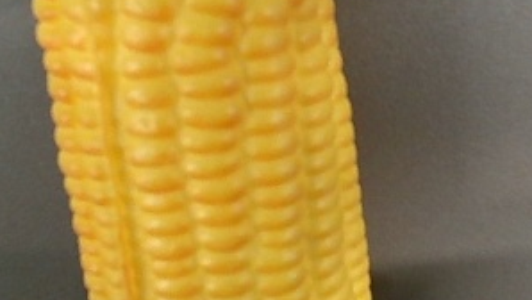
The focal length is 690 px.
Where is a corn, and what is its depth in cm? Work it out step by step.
Pixel: (197, 109)
Endpoints: (53, 113), (342, 65)
Apparent size = sqrt((342 - 53)^2 + (113 - 65)^2) = 293 px
Physical size: about 4.3 cm
Distance = focal length * physical size / apparent size = 690 * 4.3 / 293 = 10.1 cm
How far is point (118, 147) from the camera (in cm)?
9.8
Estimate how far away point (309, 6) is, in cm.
9.8
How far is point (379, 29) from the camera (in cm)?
12.9
